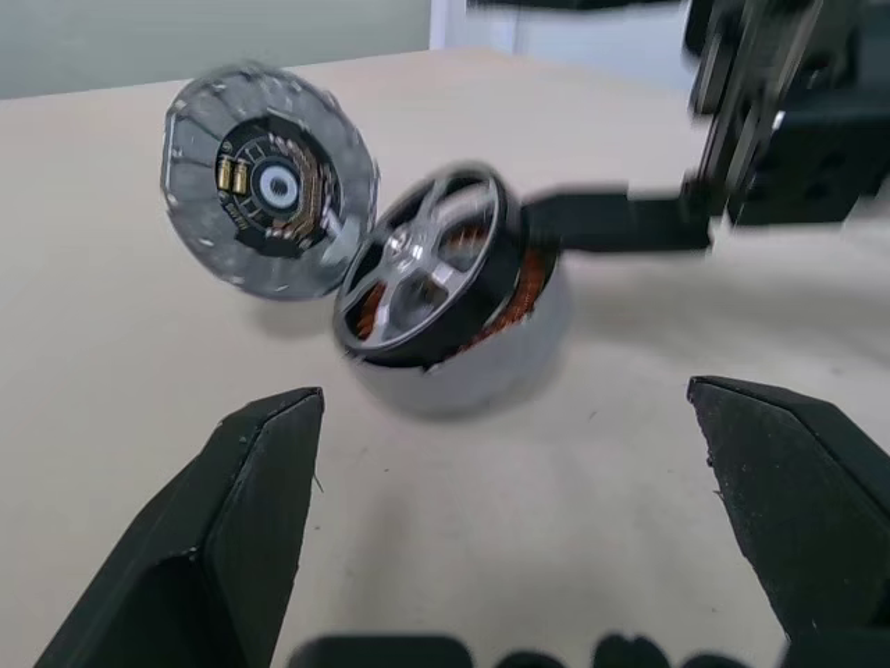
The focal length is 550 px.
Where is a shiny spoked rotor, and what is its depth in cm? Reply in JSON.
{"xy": [434, 274], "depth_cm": 18.1}
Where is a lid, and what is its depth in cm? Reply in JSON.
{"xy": [270, 174], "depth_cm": 20.0}
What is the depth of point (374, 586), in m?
0.141
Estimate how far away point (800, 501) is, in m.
0.074
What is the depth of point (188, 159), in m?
0.187
